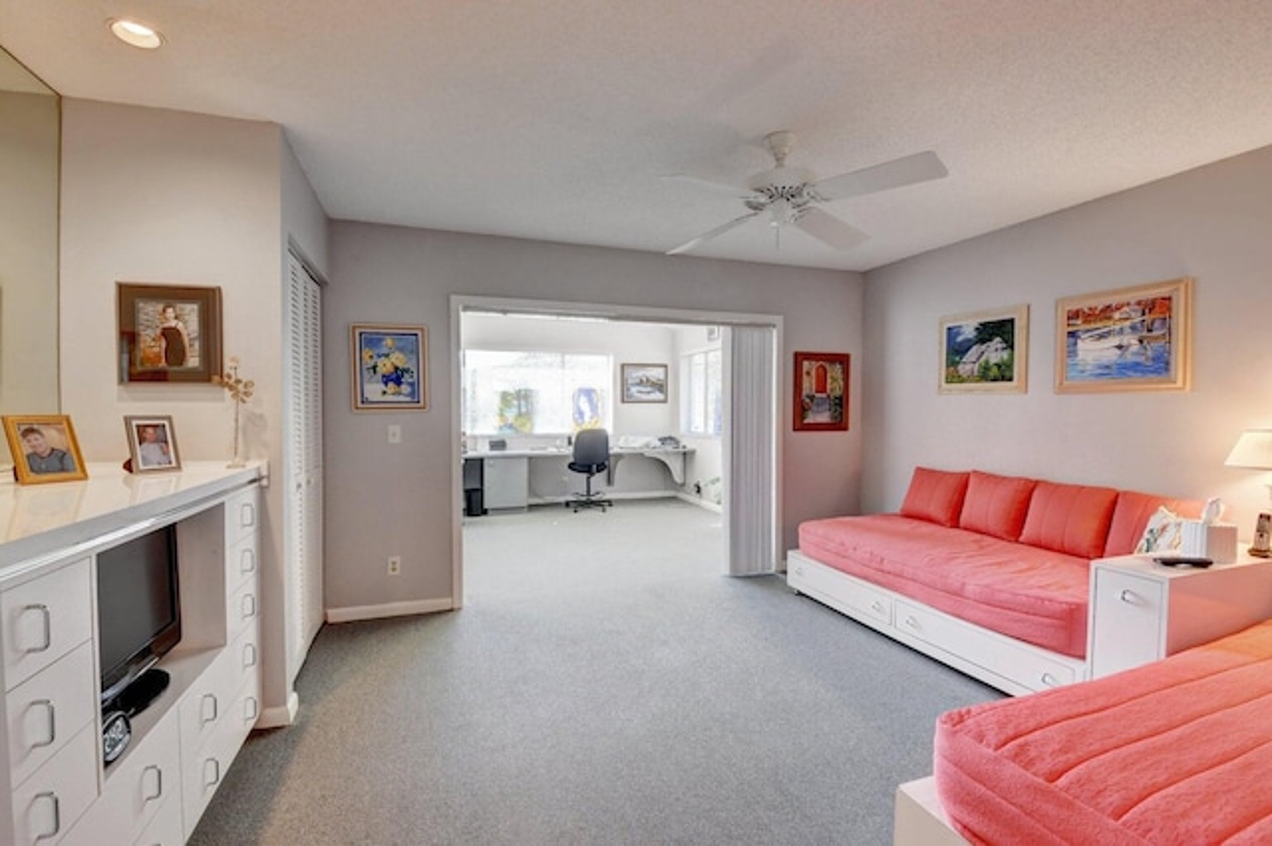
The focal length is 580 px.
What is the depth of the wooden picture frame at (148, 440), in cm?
203.2
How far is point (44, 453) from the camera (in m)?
1.746
